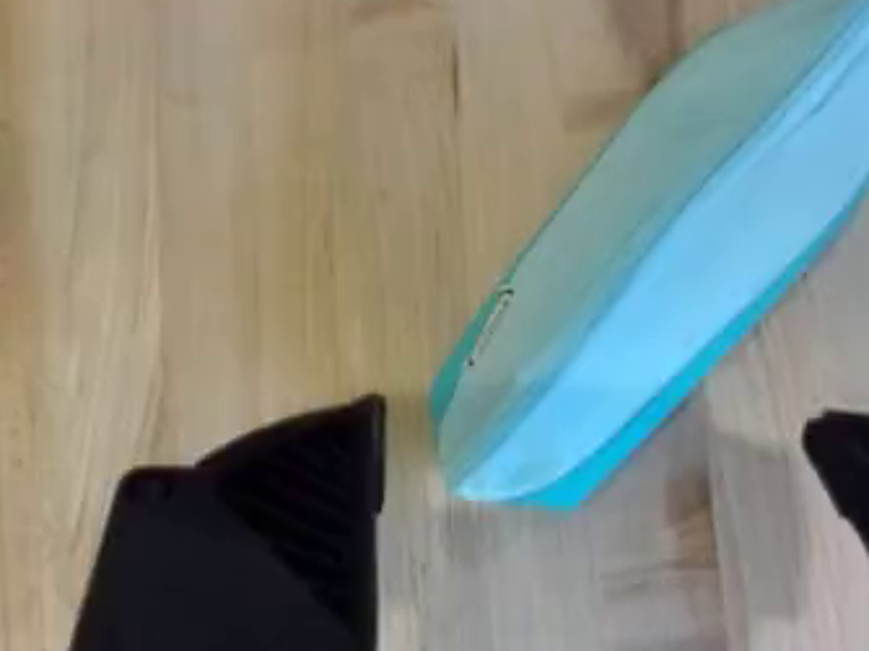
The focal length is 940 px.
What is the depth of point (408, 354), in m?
0.40
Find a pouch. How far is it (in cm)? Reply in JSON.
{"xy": [683, 229], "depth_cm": 29.1}
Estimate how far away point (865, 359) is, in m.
0.37
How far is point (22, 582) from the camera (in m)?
0.42
